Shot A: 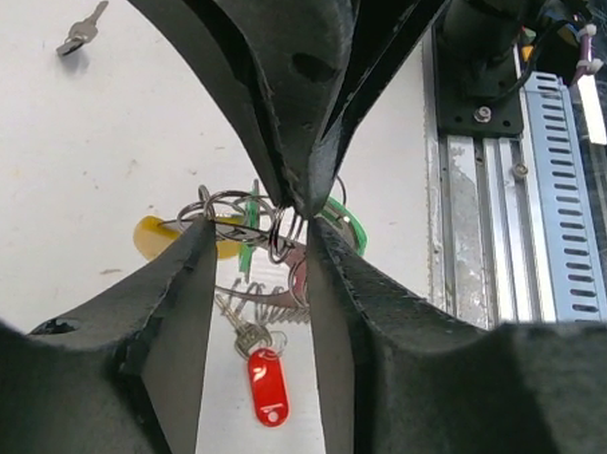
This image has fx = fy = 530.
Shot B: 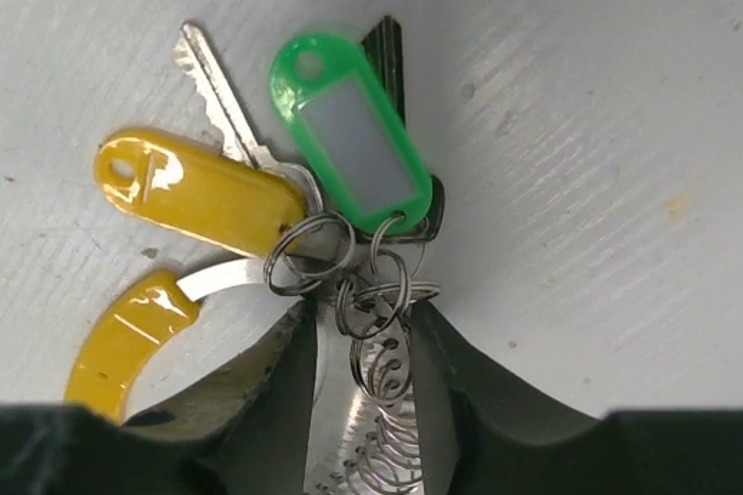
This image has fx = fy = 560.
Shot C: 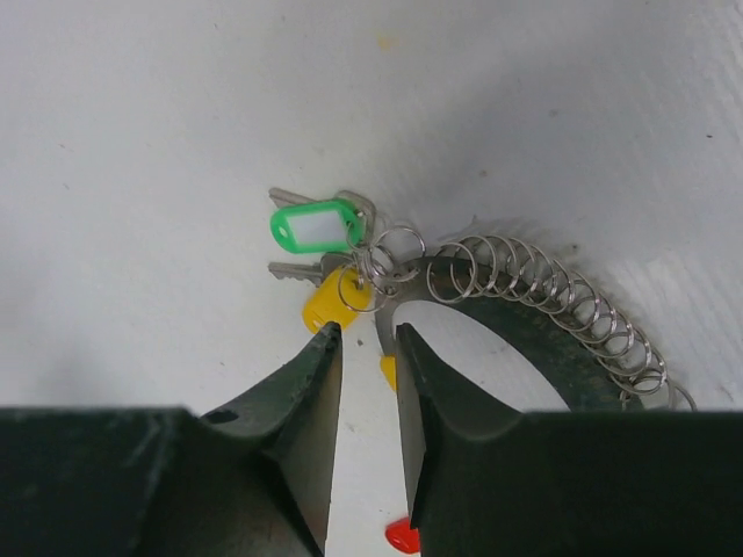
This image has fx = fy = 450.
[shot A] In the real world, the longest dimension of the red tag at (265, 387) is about 50 mm.
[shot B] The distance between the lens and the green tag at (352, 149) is 122 mm.
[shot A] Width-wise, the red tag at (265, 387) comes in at 22 mm.
